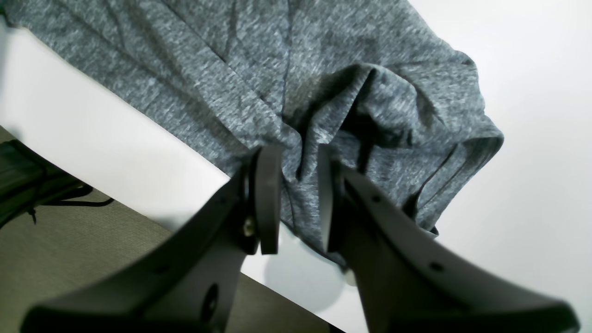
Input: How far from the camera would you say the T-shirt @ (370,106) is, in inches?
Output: 6 in
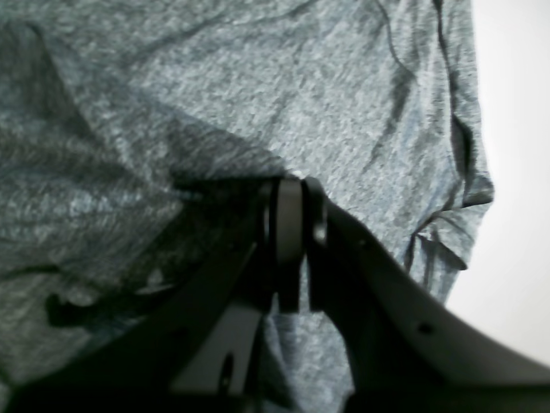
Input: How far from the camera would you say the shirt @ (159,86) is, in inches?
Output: 7 in
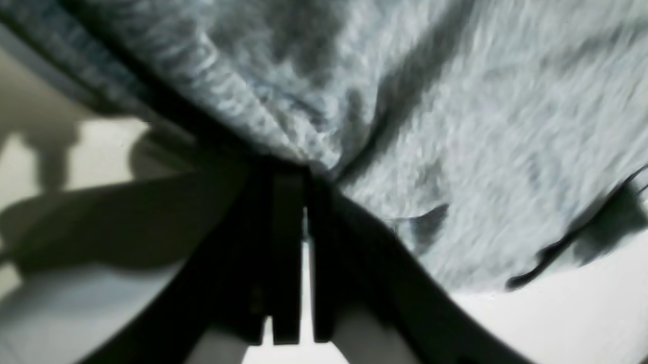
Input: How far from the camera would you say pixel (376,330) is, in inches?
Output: 3 in
